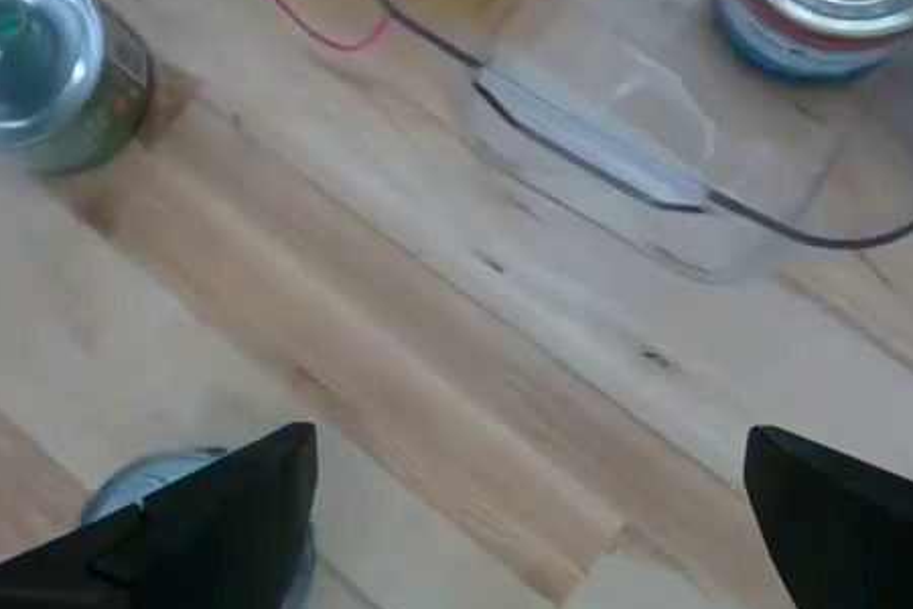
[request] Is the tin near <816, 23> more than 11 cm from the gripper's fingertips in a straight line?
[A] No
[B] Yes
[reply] B
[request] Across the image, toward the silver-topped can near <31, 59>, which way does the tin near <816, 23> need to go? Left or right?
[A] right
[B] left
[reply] B
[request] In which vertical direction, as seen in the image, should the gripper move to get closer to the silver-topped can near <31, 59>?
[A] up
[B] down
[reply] A
